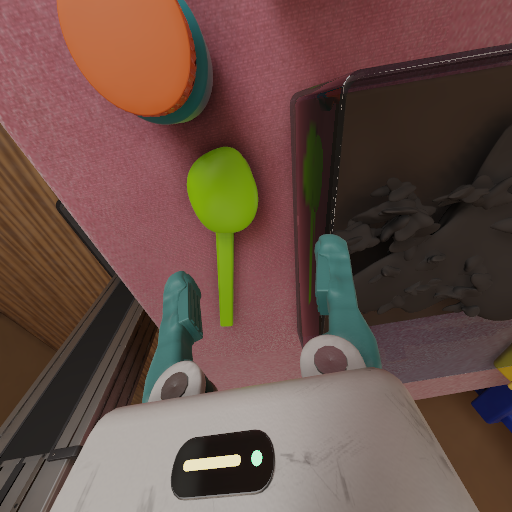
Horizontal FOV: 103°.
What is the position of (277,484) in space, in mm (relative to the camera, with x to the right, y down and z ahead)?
(3, 36, 32)

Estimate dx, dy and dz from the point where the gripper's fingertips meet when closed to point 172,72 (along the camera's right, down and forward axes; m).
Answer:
(-0.052, -0.123, 0.005)

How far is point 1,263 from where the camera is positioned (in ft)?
3.715

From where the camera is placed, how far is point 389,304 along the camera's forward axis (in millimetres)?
318

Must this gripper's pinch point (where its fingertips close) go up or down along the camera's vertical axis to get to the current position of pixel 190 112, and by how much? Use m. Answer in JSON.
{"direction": "up", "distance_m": 0.127}

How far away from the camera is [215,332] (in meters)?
0.433

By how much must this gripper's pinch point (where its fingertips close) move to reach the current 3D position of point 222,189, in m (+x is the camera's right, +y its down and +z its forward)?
(-0.036, -0.082, 0.104)

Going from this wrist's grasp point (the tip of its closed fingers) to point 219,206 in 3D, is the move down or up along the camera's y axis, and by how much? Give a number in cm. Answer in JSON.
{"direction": "up", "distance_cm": 6.5}

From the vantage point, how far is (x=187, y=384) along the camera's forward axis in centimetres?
6.5

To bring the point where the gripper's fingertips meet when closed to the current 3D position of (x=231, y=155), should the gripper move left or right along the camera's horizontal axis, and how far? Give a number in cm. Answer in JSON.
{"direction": "left", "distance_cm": 2.5}

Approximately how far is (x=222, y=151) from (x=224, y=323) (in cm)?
31.0

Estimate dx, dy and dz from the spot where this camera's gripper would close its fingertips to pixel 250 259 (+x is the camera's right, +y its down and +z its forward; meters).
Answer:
(-0.008, -0.001, 0.207)

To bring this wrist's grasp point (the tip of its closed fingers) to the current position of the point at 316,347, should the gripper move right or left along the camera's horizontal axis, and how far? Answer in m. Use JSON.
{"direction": "right", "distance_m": 0.020}

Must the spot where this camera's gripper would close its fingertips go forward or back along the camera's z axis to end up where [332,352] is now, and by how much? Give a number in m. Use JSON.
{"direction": "back", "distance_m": 0.063}

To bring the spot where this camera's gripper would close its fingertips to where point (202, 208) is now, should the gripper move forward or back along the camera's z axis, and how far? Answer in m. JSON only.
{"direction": "forward", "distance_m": 0.118}

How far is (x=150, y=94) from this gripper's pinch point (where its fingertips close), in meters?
0.133

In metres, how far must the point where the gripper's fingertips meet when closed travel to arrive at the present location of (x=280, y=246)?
0.203

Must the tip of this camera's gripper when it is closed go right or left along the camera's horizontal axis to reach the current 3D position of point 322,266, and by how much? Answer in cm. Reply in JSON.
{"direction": "right", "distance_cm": 3.2}

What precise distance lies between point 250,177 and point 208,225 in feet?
0.262

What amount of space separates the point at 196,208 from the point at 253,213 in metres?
0.069
